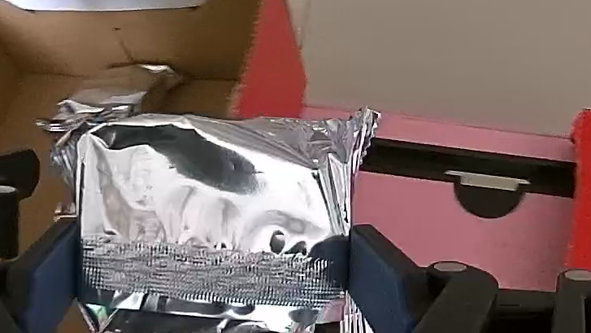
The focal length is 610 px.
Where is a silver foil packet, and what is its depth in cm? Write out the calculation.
Pixel: (213, 229)
Opposite edges: (82, 241), (347, 243)
Span in pixels = √((347 - 82)² + (243 - 241)²) = 265 px
Physical span ≈ 5.6 cm
Depth = focal length · physical span / span in pixels = 610 · 5.6 / 265 = 12.9 cm
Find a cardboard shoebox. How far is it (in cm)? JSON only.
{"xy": [5, 41], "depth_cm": 44.5}
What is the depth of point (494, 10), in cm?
71.6
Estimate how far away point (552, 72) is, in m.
0.644
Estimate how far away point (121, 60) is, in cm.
42.4
